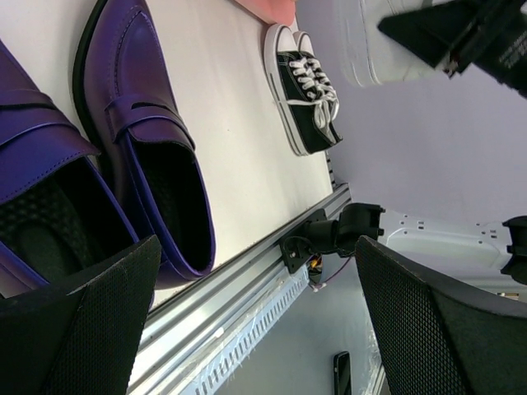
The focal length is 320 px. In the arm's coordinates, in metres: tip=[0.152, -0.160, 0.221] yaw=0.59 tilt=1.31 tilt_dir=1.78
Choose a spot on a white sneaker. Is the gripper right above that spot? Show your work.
White sneaker: at (374, 59)
Where the gripper would land: (71, 254)
Offset right in the picture ≈ 0.210 m
Offset up in the picture ≈ 0.220 m
Picture right, in the arm's axes = (cos(yaw), sin(yaw)) = (cos(0.59), sin(0.59)) = (0.831, 0.556)
Picture up, in the arm's axes = (-sin(yaw), cos(yaw)) = (-0.556, 0.831)
Move = offset right × picture right + offset up × picture up = 0.210 × (0.831, 0.556) + 0.220 × (-0.556, 0.831) = (0.052, 0.300) m
Target = tip + move = (0.152, -0.160) + (0.052, 0.300) = (0.204, 0.140) m
Length of the move = √(0.052² + 0.300²) = 0.304 m
Lined up (within 0.02 m)? 0.304 ≥ 0.02, so no
